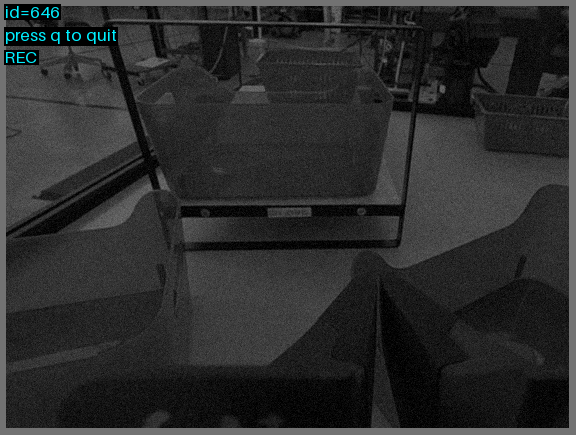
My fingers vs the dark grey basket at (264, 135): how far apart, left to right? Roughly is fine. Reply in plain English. The off-center distance of the dark grey basket at (264, 135) from the gripper centerline is 3 inches left.
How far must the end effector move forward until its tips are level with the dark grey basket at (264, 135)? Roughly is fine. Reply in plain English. The dark grey basket at (264, 135) lies ahead of the gripper tips, along the gripper axis, by 8 inches.
